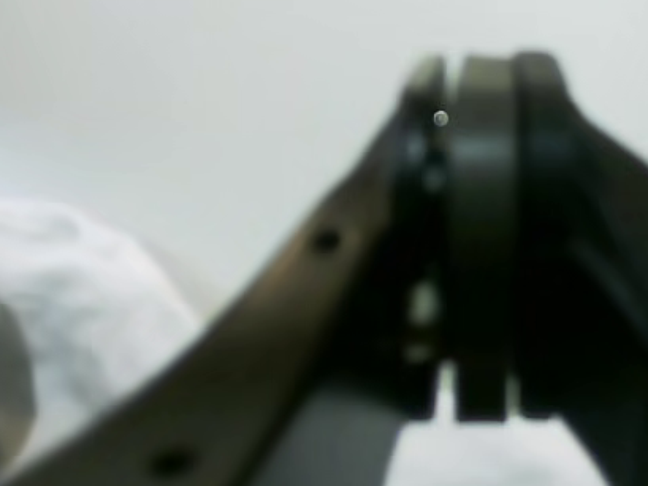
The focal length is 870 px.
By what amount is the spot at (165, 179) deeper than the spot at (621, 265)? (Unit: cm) 27.3 centimeters
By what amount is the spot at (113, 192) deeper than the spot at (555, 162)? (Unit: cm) 27.0 centimeters
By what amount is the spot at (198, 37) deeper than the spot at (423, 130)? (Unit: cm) 26.4 centimeters
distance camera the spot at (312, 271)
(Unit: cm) 8.4 centimeters
